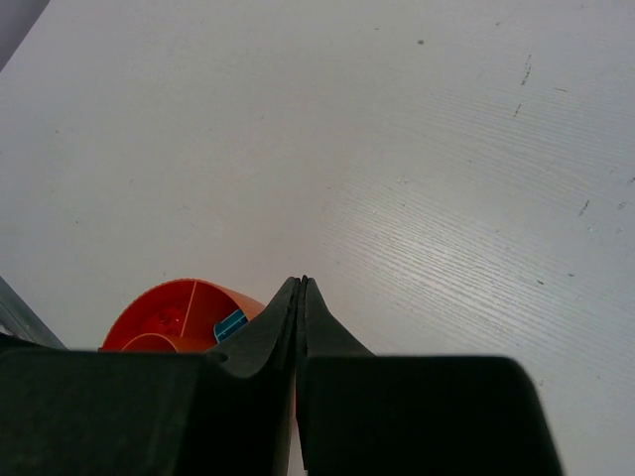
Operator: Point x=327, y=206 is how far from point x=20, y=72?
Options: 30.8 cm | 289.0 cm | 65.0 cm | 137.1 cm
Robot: 65.0 cm
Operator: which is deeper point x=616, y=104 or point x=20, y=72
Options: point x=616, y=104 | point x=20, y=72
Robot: point x=20, y=72
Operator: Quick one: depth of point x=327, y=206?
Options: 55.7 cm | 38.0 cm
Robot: 38.0 cm
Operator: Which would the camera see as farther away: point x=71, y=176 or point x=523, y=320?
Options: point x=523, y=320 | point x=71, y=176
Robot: point x=71, y=176
